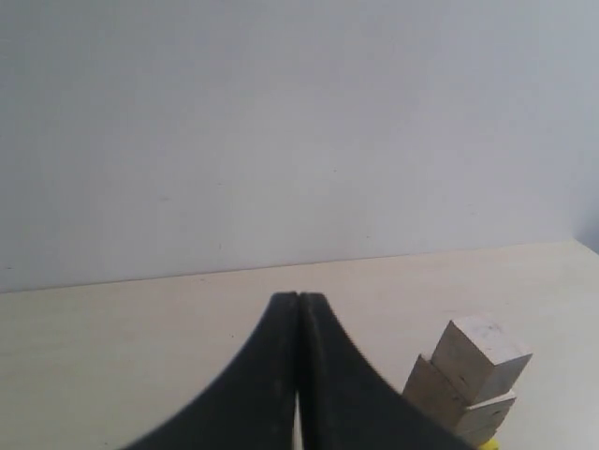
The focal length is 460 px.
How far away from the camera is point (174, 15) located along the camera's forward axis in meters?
0.474

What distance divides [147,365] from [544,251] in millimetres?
813

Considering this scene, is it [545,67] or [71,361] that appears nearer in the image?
[71,361]

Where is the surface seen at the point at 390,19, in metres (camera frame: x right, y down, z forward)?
(0.113, -0.225, 0.566)

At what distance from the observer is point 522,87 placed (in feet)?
2.325

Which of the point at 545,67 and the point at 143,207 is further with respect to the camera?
the point at 545,67

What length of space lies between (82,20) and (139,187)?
19.7 cm

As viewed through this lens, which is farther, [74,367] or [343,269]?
[343,269]

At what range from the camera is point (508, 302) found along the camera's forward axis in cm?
77.1

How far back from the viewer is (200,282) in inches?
26.01

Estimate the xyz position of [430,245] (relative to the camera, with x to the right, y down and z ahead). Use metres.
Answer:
(0.239, 0.074, 0.836)

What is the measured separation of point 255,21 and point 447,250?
56.3 cm

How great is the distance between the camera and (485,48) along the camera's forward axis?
642 mm

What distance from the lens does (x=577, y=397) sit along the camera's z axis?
0.606 metres

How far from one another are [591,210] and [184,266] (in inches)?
32.87

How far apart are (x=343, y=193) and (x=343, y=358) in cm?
61.2

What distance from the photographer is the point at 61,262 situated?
580 mm

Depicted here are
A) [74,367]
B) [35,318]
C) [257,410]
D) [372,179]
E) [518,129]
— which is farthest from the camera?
[518,129]

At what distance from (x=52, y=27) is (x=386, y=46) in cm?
37.3

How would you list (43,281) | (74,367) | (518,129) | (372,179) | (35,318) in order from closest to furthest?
1. (74,367)
2. (35,318)
3. (43,281)
4. (372,179)
5. (518,129)

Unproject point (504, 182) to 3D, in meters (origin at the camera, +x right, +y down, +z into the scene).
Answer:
(0.364, -0.038, 0.816)

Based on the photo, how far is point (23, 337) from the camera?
52.0 centimetres

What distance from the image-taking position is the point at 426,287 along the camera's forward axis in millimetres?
764
